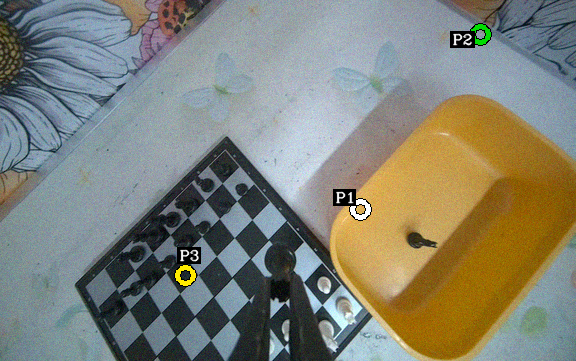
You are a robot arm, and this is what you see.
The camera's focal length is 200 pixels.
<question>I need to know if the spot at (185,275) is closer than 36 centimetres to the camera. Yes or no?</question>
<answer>yes</answer>
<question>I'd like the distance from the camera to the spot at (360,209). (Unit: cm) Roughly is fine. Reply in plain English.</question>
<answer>Looking through the camera, the spot at (360,209) is about 27 centimetres away.</answer>
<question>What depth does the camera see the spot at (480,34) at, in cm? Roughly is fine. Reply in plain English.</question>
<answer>Looking through the camera, the spot at (480,34) is about 31 centimetres away.</answer>
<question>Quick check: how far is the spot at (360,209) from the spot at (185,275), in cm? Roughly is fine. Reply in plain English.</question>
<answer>The segment joining the spot at (360,209) and the spot at (185,275) has a length of 25 centimetres.</answer>
